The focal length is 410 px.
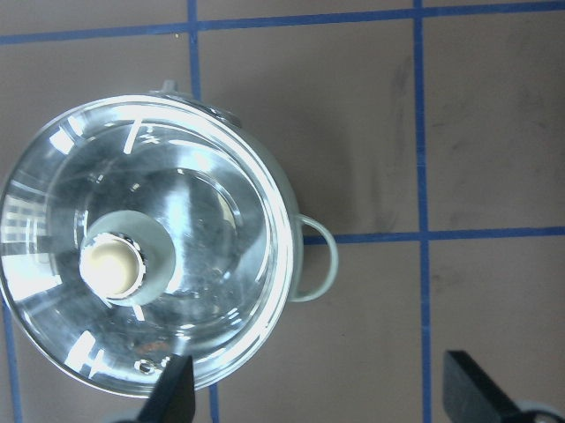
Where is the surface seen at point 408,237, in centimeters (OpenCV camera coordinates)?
(13.2, 3.2, 44.7)

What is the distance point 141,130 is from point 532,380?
0.488 m

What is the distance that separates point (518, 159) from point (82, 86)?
0.481 metres

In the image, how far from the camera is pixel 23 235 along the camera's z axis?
0.337 m

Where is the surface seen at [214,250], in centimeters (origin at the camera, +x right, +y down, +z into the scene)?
(-7.5, 4.3, 42.0)

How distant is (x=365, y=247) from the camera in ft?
1.477

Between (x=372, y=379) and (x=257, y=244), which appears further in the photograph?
(x=372, y=379)

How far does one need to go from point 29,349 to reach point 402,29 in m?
0.557

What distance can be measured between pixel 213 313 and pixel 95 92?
0.903 ft

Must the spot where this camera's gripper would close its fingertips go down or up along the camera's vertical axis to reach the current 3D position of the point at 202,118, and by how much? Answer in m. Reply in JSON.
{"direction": "up", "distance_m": 0.130}

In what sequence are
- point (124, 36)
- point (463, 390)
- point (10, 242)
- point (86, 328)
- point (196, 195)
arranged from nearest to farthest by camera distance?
point (463, 390) → point (10, 242) → point (86, 328) → point (196, 195) → point (124, 36)

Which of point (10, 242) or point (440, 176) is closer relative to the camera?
point (10, 242)

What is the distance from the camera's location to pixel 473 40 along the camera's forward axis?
1.404 ft

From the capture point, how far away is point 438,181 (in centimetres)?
44.1

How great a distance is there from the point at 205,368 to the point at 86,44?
36.5 centimetres

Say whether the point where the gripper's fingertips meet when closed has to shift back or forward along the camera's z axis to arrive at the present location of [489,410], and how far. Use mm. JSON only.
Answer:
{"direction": "back", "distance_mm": 48}

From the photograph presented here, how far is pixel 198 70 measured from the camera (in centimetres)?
44.3

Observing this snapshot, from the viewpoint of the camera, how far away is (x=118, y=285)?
0.267 meters

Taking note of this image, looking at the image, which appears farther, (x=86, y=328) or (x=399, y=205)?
(x=399, y=205)

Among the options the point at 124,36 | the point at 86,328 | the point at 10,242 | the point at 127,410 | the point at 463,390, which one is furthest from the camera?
the point at 127,410

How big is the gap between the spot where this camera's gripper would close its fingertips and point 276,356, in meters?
0.324

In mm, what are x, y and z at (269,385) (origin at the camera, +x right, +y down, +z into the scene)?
(-21, 203, 467)

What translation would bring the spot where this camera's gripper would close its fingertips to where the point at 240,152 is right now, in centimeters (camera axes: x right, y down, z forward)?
(-4.8, -10.4, 15.8)

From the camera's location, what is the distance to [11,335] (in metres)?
0.478

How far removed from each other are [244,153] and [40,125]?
0.286m

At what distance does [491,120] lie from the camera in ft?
1.422

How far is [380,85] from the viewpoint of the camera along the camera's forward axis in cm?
43.6
